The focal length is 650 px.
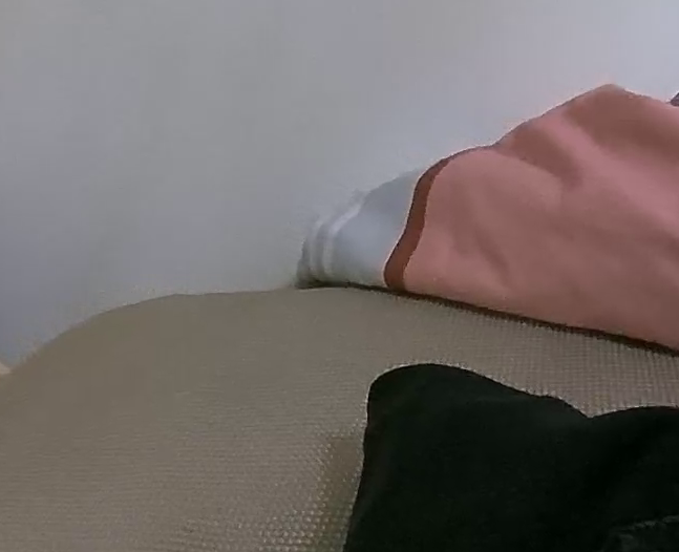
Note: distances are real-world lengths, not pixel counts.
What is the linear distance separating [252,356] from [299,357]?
27mm

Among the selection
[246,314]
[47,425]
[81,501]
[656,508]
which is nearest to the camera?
[656,508]

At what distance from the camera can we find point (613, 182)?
0.270m

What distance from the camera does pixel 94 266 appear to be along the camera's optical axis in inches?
20.76

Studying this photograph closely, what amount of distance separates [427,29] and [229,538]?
334 mm

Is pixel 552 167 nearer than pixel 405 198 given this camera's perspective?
Yes

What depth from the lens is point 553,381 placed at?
0.253 metres

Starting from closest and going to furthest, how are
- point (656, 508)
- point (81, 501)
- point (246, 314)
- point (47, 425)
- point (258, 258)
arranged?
point (656, 508) → point (81, 501) → point (47, 425) → point (246, 314) → point (258, 258)

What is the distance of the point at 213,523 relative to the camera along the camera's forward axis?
0.689ft

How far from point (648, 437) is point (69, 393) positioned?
290 mm

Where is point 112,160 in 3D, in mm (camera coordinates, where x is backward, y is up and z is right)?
(-486, 100, -177)

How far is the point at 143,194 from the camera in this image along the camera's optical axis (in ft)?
1.615

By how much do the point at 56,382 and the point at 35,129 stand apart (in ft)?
0.822

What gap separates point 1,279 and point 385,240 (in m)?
0.391

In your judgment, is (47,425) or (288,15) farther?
(288,15)

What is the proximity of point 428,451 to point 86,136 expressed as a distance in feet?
1.409

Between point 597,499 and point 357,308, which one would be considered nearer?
point 597,499

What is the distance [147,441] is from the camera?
26.7 cm

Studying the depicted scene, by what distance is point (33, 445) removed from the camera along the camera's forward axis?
28.3 centimetres

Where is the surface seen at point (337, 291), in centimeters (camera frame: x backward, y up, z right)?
(-37.6, -0.9, -0.1)

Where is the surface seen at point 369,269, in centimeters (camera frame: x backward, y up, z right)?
(-36.1, 0.4, 1.7)

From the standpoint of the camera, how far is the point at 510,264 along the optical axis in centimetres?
30.3

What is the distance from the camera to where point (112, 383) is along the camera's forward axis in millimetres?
325
